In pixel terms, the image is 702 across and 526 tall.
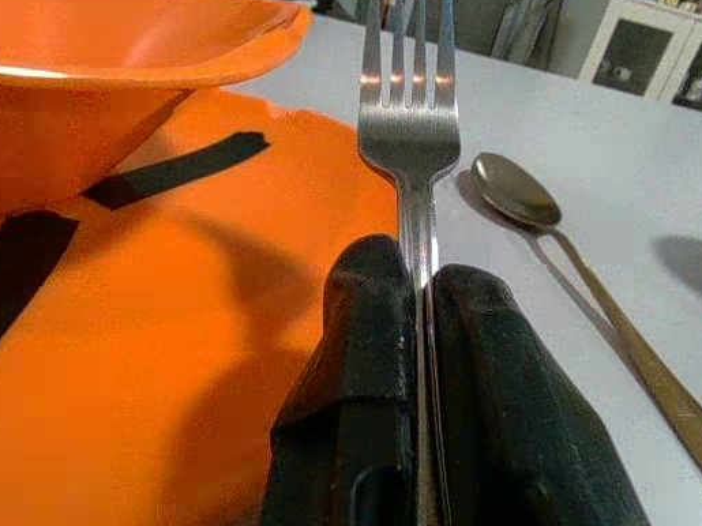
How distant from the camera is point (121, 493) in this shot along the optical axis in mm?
92

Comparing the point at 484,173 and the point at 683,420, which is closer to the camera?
the point at 683,420

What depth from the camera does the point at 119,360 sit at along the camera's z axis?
0.117 m

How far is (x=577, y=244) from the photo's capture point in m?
0.229

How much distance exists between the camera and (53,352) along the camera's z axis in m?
0.115

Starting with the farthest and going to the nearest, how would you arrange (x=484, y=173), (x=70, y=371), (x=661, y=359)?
(x=484, y=173) → (x=661, y=359) → (x=70, y=371)

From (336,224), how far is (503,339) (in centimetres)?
11.7

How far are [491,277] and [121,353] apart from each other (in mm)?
79

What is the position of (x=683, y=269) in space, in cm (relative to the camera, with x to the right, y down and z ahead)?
(14.4, 0.3, 23.2)

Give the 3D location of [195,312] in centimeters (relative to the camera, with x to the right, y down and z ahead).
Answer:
(-3.7, 1.2, 13.5)

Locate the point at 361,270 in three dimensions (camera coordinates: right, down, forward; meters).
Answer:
(0.002, 0.001, 0.090)

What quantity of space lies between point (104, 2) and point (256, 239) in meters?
0.115

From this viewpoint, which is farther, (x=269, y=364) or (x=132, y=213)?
(x=132, y=213)

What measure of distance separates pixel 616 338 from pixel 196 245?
0.132 m

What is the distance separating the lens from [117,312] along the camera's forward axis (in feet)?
0.424

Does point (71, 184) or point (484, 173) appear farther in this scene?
point (484, 173)

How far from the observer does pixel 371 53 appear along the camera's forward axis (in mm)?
145

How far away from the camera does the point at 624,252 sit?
0.233m

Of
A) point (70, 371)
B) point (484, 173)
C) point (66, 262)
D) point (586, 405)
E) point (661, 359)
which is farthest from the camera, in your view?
point (484, 173)

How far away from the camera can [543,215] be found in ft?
0.771

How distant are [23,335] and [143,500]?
48 mm

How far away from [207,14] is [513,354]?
0.175m

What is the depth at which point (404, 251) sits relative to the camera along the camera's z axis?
0.106m
